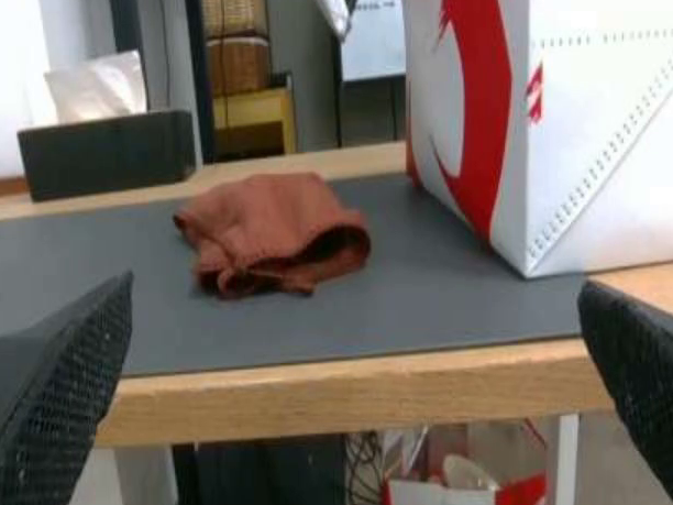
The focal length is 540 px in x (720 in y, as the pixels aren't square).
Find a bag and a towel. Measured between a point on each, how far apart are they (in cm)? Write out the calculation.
Bag: pixel (627, 57), depth ≈ 28.1 cm
Towel: pixel (269, 232), depth ≈ 34.3 cm
Difference across the image ≈ 20.4 cm
Depth difference = 34.3 - 28.1 = 6.2 cm
Total distance = √(difference across the image² + depth difference²) = √(20.4² + 6.2²) = 21.3 cm
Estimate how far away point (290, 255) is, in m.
0.324
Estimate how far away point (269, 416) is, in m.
0.247
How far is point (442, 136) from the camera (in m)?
0.400
